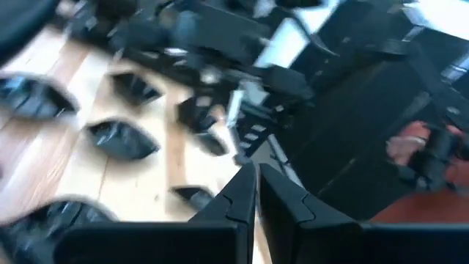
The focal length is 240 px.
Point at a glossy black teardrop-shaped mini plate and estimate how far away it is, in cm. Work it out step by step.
Position in the image: (122, 140)
Opposite edges: (90, 125), (149, 154)
Size in pixels = √((149 − 90)² + (154 − 125)²) = 66 px
Actual size ≈ 9.5 cm
Distance from the camera = focal length × actual size / size in pixels = 240 × 9.5 / 66 = 34.5 cm
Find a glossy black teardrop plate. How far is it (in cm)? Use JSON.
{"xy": [37, 100], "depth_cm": 33.8}
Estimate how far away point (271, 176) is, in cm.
8.9
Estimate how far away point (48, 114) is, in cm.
33.4
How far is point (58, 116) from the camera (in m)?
0.355
